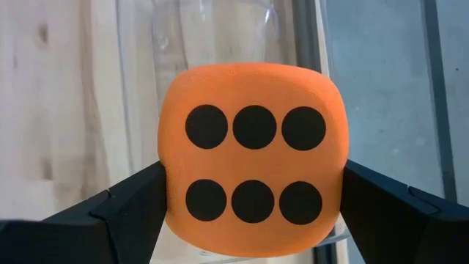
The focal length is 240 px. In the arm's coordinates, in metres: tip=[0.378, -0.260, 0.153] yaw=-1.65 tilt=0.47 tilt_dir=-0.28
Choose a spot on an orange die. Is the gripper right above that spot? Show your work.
Orange die: pixel (253, 159)
Spot straight below the gripper: (256, 170)
Gap right in the picture ~ -0.004 m
Gap up in the picture ~ 0.006 m
Picture right, in the arm's axes = (cos(yaw), sin(yaw)) = (cos(-1.65), sin(-1.65)) = (-0.079, -0.997)
Picture up, in the arm's axes = (-sin(yaw), cos(yaw)) = (0.997, -0.079)
Move = gap right * picture right + gap up * picture up = -0.004 * (-0.079, -0.997) + 0.006 * (0.997, -0.079) = (0.006, 0.004) m
Goal = tip + move = (0.378, -0.260) + (0.006, 0.004) = (0.384, -0.256) m
Length of the move = sqrt(0.006**2 + 0.004**2) = 0.007 m
Lined up (within 0.02 m)? 0.007 < 0.02, so yes
